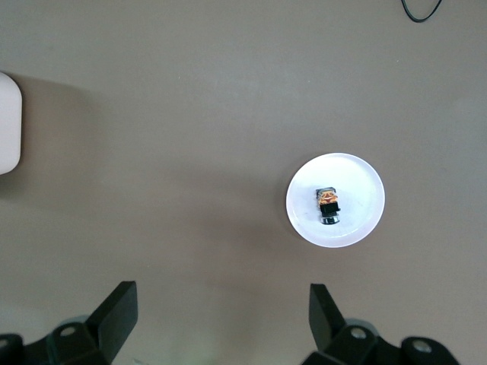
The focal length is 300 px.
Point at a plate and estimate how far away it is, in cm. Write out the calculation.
Location: (344, 172)
Opposite edges: (286, 200), (384, 200)
Size in the image = 384 − 286 = 98 px
True size ≈ 18.5 cm
Depth = focal length × true size ÷ size in the image = 300 × 18.5 ÷ 98 = 56.6 cm
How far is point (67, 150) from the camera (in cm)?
59.0
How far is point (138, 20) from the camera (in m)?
0.538
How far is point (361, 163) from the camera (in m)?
0.548
